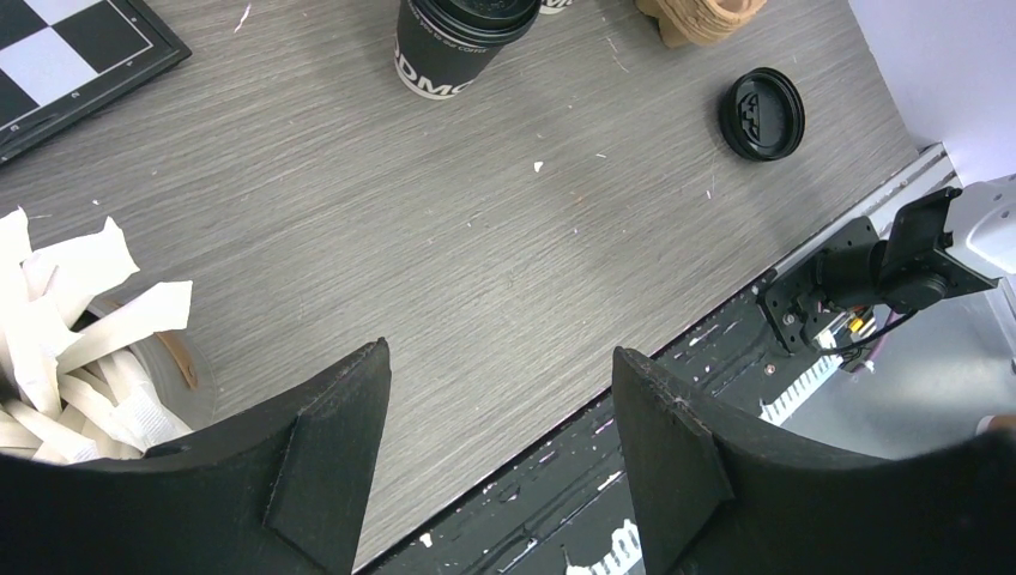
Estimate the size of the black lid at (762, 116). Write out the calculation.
True span ≈ 9.5 cm
Endpoints: (762, 68), (762, 161)
Span in pixels = 161 − 68 = 93 px
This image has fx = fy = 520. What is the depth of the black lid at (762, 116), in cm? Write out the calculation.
Depth = focal length × true span ÷ span in pixels = 520 × 9.5 ÷ 93 = 53.1 cm
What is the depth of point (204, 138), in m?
0.342
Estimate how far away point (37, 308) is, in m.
0.126
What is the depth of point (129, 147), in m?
0.325
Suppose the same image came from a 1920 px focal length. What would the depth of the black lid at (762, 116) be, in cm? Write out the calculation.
Depth = focal length × true span ÷ span in pixels = 1920 × 9.5 ÷ 93 = 196.1 cm
